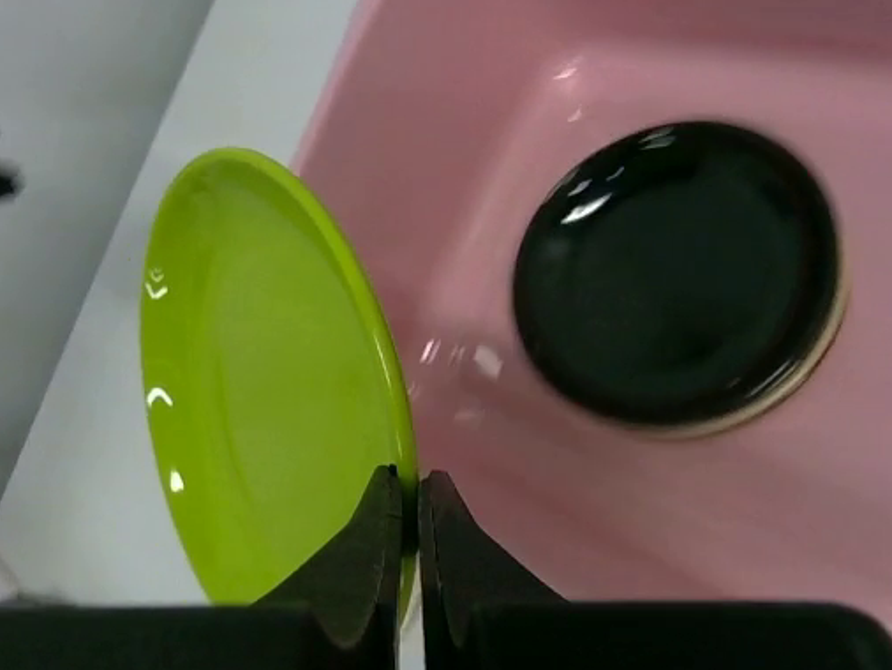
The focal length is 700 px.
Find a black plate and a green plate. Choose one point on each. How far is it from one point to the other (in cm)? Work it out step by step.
Black plate: at (677, 277), depth ≈ 33.3 cm
Green plate: at (263, 390), depth ≈ 20.7 cm
Offset in the image plane ≈ 17.8 cm
Depth offset = 33.3 − 20.7 = 12.6 cm
Distance = √(offset in the image plane² + depth offset²) = √(17.8² + 12.6²) = 21.8 cm
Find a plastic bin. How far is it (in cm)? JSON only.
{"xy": [587, 23], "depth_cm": 42.7}
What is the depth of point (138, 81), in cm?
73.9
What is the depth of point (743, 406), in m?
0.308
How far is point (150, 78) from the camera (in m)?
0.747
